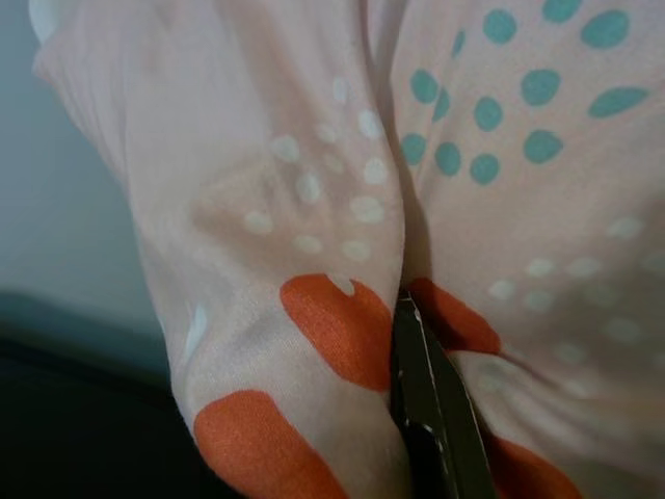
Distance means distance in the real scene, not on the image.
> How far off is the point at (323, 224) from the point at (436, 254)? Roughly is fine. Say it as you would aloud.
twenty-five millimetres
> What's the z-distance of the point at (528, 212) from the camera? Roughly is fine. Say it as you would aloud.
seventy-four millimetres
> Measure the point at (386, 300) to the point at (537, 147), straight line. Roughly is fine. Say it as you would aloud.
thirty-eight millimetres
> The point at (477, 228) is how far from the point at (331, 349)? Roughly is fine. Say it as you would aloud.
thirty-seven millimetres
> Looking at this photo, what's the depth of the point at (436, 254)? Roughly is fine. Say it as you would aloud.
ninety-two millimetres
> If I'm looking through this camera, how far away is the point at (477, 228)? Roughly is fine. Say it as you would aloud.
eighty-two millimetres
